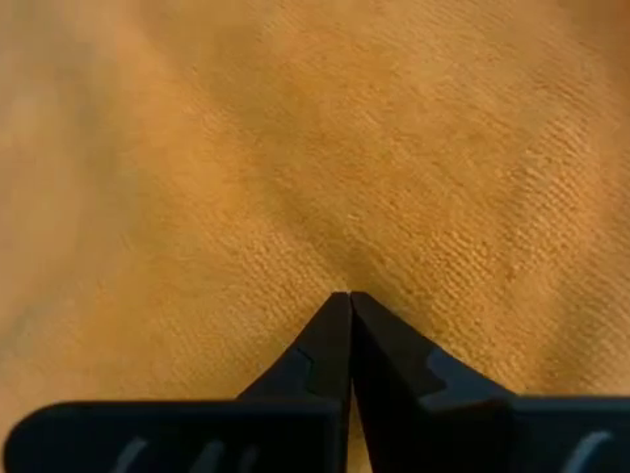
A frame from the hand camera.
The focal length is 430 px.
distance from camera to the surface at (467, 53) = 4.5 in.
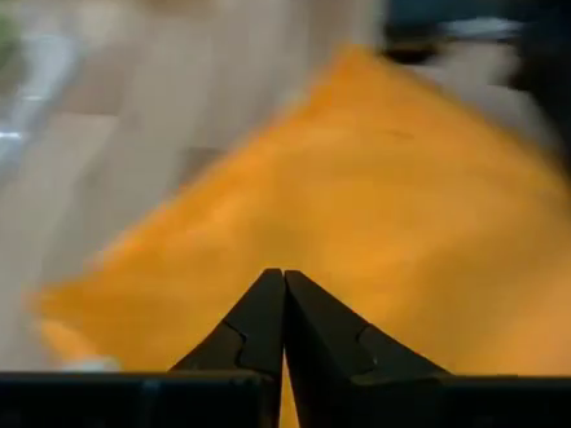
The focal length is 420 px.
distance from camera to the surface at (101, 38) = 10.7 in.
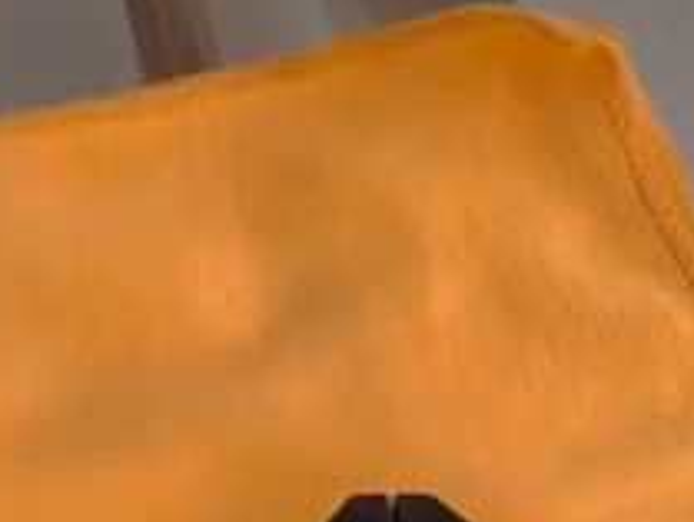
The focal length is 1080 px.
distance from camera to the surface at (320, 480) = 6.9 in.
